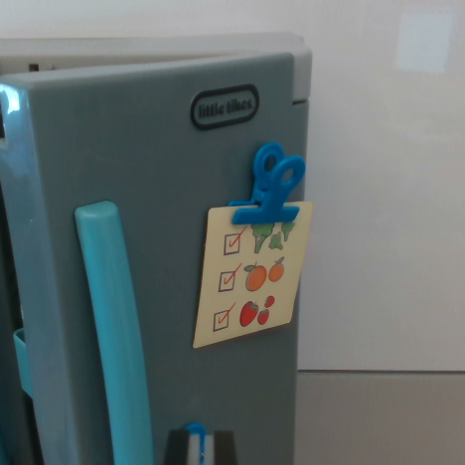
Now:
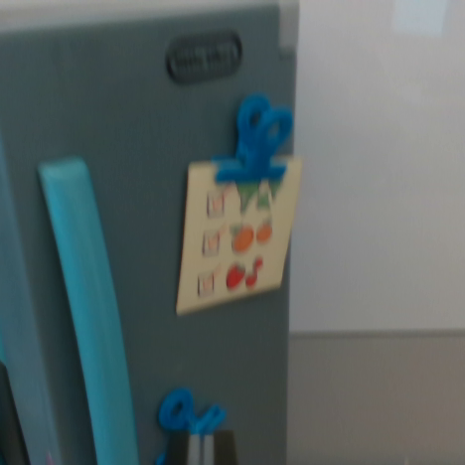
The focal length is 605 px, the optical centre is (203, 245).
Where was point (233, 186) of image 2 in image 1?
[249, 229]
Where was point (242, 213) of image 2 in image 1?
[257, 254]
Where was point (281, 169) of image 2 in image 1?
[293, 213]
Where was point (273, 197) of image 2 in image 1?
[286, 239]
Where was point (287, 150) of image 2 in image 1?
[299, 194]
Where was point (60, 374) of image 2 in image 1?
[83, 404]
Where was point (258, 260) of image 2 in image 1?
[270, 298]
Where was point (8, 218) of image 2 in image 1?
[42, 255]
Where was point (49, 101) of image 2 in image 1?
[84, 149]
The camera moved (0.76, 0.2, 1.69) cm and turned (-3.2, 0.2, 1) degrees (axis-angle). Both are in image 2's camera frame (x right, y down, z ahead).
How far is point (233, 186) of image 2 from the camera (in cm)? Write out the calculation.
Match in image 1: (249, 229)
Lens distortion: small
Corrected for the turn = (249, 229) rotated by (3.2, -0.2, -1) degrees = (246, 194)
Parallax in x = 246 − 233 = 13 px
Pixels from centre = 246 − 203 = 43 px
Depth = (focal length × move right − pixels from centre × move ahead) ÷ parallax = (605 × 0.76 − 43 × 1.69) ÷ 13 = (459.8 − 72.67) ÷ 13 = 387.13 ÷ 13 = 29.8 cm
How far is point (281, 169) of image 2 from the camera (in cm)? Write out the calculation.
Match in image 1: (293, 213)
Lens distortion: small
Corrected for the turn = (293, 213) rotated by (3.2, -0.2, -1) degrees = (290, 177)
Parallax in x = 290 − 281 = 9 px, too small to triangulate
Estimated depth ≈ 31.9 cm
